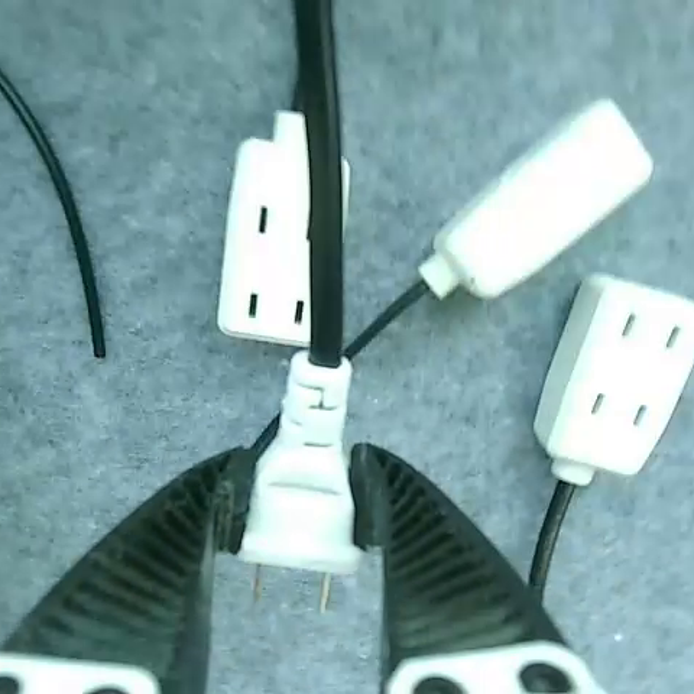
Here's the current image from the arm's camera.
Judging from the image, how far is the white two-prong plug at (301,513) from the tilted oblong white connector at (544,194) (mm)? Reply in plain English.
I get 91 mm.
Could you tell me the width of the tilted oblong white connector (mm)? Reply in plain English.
About 24 mm across.
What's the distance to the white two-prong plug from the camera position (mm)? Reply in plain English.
Close to 117 mm.
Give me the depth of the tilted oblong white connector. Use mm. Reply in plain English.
It's about 151 mm away.
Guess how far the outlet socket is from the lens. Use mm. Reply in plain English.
Around 162 mm.
